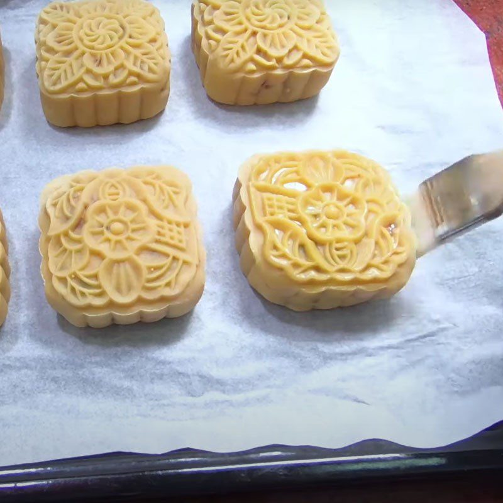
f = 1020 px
- Report the depth value at the spot at (378, 392). Round it.
- About 35 cm.
- Report the depth value at the golden brown pastry crust @ (122, 245). Round it.
- About 36 cm.
- Report the depth value at the partially visible mooncake @ (321, 229). Round it.
- About 37 cm.
- Report the depth value at the spot at (259, 170). Round it.
- About 38 cm.
